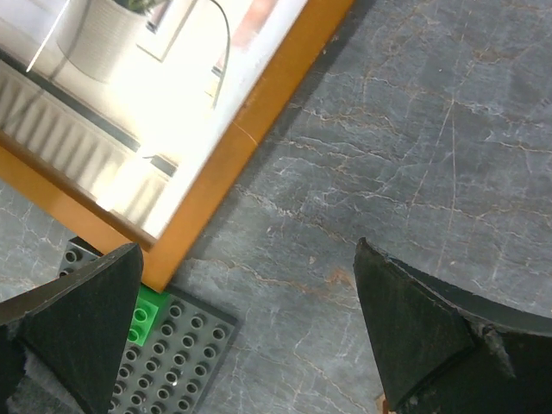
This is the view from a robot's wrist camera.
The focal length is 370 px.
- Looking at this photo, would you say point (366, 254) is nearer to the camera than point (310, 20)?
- Yes.
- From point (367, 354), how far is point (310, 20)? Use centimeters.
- The distance is about 20.8 cm.
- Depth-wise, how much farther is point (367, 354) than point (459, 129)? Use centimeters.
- Close to 3.4 cm.
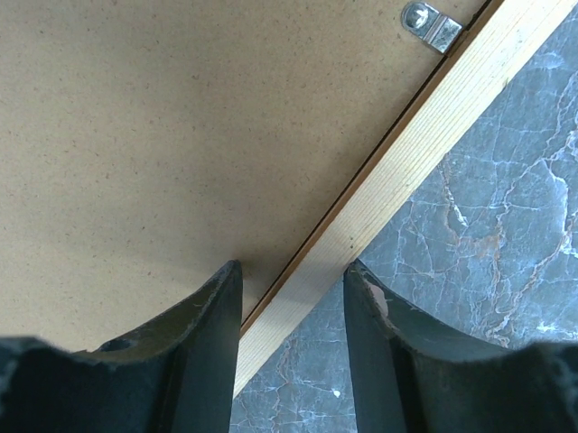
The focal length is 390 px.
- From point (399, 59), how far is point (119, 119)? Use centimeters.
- The distance is about 8.9 cm.
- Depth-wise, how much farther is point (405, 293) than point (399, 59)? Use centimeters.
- Close to 5.1 cm.
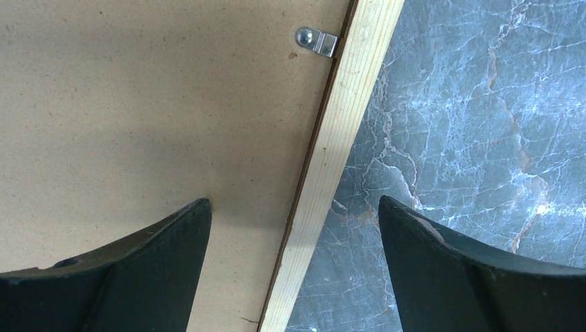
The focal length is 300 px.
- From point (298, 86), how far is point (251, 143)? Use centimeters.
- The distance is about 3.4 cm.
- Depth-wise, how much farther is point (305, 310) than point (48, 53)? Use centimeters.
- Close to 8.3 cm.
